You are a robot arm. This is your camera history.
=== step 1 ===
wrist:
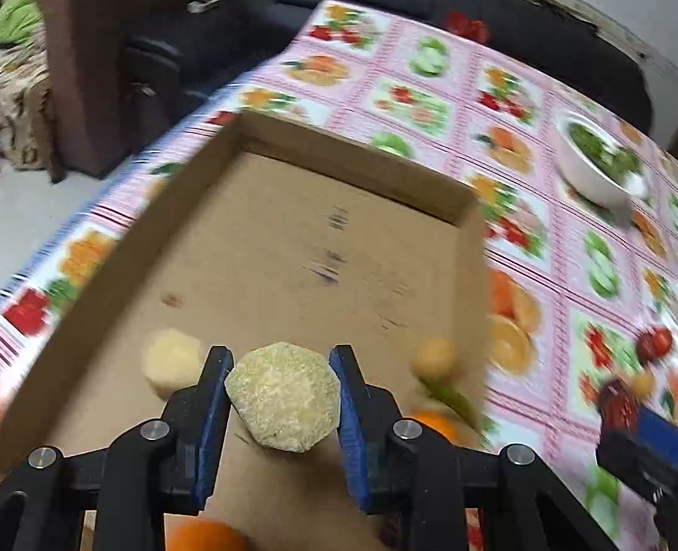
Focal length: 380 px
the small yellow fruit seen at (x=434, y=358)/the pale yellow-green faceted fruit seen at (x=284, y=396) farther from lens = the small yellow fruit
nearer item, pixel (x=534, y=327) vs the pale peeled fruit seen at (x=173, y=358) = the pale peeled fruit seen at (x=173, y=358)
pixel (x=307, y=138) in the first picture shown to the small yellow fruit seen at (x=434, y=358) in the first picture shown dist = 18.6 centimetres
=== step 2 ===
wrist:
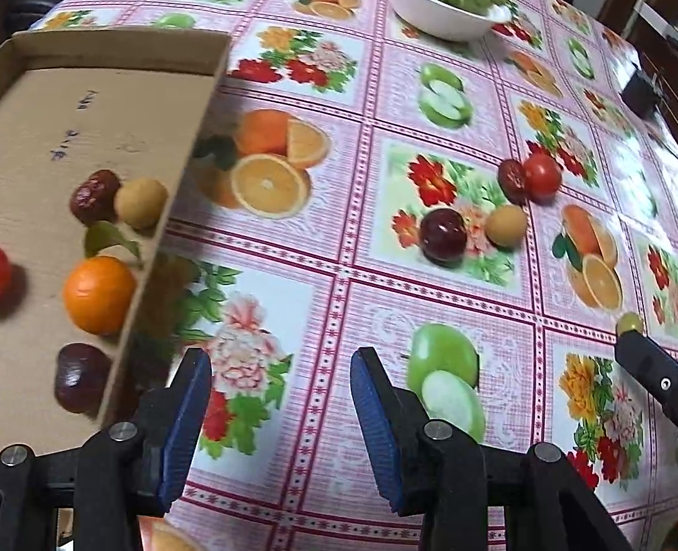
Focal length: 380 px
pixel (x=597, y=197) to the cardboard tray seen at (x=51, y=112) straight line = 44.3 centimetres
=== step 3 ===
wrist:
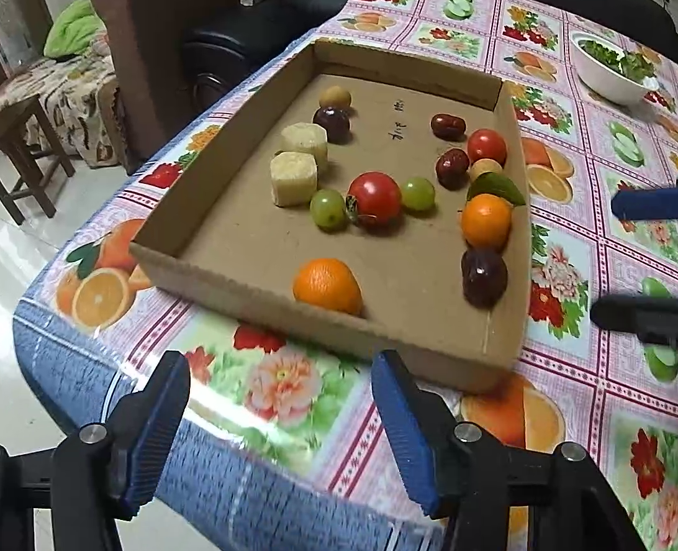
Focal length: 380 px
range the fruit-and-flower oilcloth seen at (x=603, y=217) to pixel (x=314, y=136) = 24.5 centimetres
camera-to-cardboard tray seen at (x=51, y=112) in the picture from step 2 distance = 19.5 centimetres
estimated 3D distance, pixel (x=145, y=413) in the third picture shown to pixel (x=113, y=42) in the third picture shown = 144.4 centimetres
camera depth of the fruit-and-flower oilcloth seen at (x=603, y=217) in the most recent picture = 26.3 centimetres
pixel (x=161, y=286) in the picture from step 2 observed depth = 17.0 centimetres
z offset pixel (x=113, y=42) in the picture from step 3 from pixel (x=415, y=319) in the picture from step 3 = 78.8 centimetres
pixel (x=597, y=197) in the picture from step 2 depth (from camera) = 27.9 centimetres
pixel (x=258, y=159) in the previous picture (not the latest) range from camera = 21.7 centimetres
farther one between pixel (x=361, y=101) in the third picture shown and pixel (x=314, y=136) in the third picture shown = pixel (x=361, y=101) in the third picture shown
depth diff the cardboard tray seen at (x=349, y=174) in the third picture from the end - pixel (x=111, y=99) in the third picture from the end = -78.8 centimetres
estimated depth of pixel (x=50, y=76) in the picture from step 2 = 21.2 centimetres
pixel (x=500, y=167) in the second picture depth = 24.6 centimetres
